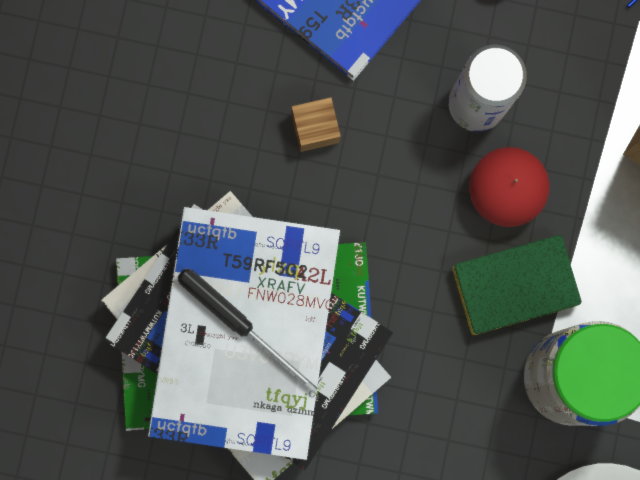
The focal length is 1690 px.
Prompt: What's the camera's distance to the book seen at (229,367) in feet? Digits only.
Response: 4.7

Prompt: Find out if the screwdriver seen at (232,317) is farther than 9.7 ft from the camera
Response: no

Prompt: Range to the jar seen at (585,374) in feet? Digits only.
Response: 4.5

Prompt: What distance is the spot at (260,398) from the camera at in feet? Digits only.
Response: 4.7

Prompt: How far away does the sponge seen at (516,284) sit from the point where this was shot in feet? Digits only.
Response: 5.0

Prompt: I'm wondering how far the spot at (180,361) is from the sponge seen at (516,284). [feet] Digits only.
Response: 1.0

